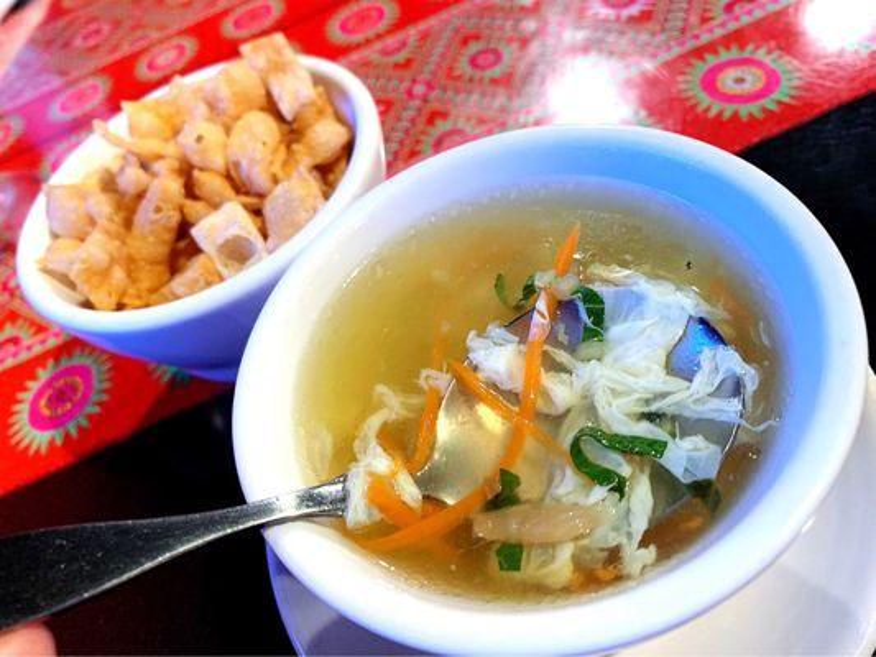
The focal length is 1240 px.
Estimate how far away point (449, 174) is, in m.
0.31
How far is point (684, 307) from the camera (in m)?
0.29
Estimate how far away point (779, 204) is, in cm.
27.1
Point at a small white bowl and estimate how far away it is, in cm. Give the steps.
Location: (217, 306)
Endpoints: (73, 332), (382, 135)
Apparent span = √((382 − 73)² + (332 − 135)²) = 366 px
Real span ≈ 10.0 cm
Distance from the camera = focal length × real span / apparent span = 1240 × 10.0 / 366 = 33.9 cm
